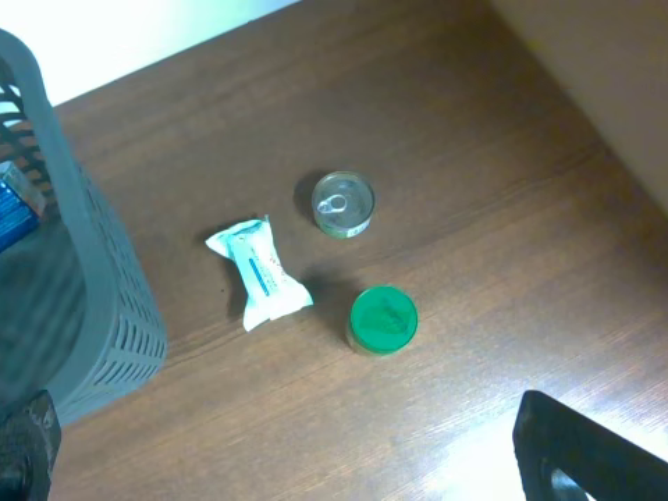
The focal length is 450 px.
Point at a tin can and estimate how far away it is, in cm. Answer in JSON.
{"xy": [343, 201], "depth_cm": 54.1}
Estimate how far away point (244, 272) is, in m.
0.51
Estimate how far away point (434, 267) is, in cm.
54.2
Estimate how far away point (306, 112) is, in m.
0.62
